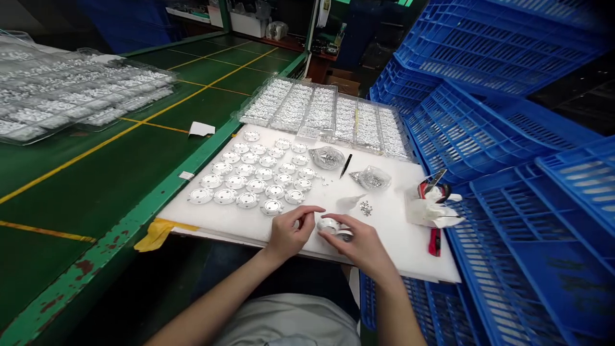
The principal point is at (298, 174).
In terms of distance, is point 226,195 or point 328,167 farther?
point 328,167

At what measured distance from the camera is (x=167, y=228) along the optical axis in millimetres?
278

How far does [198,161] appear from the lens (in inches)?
14.70

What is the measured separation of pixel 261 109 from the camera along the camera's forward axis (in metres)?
0.546

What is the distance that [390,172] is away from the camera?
17.61 inches

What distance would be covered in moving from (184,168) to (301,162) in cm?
27.7

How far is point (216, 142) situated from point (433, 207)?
574 millimetres

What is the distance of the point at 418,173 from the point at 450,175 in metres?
0.126

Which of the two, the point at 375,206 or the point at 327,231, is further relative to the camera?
the point at 375,206

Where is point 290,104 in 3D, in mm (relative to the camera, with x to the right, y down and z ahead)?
(-32, -378, 622)

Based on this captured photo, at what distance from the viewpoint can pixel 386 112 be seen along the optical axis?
2.475ft

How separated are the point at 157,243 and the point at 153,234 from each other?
22mm

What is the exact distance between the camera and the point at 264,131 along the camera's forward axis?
465mm

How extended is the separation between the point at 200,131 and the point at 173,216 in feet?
0.975

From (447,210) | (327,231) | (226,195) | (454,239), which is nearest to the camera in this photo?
(327,231)

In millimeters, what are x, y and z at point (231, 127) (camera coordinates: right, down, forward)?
(-203, -187, 467)

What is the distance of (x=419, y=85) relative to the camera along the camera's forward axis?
2.340 feet

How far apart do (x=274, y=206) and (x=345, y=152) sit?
307 millimetres

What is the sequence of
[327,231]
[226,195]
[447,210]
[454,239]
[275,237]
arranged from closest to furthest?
[275,237], [327,231], [226,195], [447,210], [454,239]

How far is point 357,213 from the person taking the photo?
1.127 ft

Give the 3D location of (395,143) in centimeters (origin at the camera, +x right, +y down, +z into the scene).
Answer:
(37.6, -15.6, 58.8)

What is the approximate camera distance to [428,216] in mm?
317

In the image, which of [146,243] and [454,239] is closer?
[146,243]
